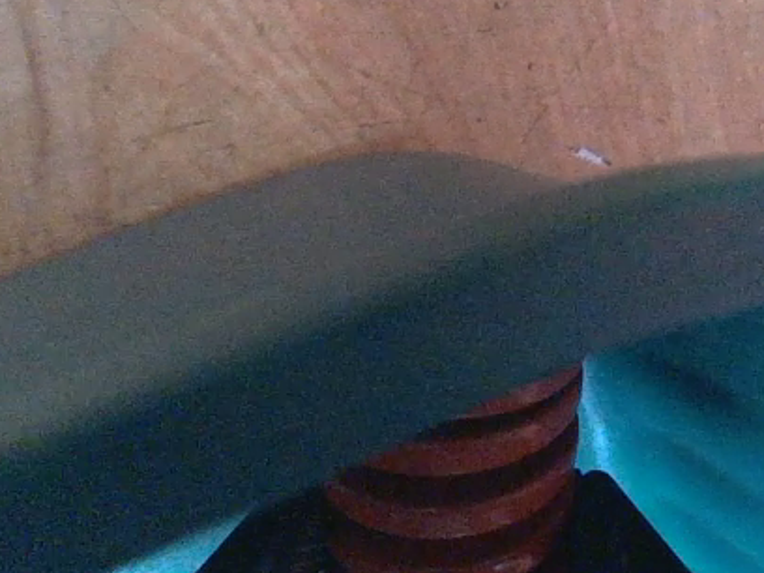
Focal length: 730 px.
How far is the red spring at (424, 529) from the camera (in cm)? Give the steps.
Actual span: about 2.6 cm
Endpoints: (332, 529), (558, 529)
Apparent span = 558 - 332 = 226 px
Depth = focal length * actual span / apparent span = 730 * 2.6 / 226 = 8.4 cm
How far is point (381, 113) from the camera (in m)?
0.089
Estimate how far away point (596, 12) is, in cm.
9.6
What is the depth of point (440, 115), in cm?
9.2
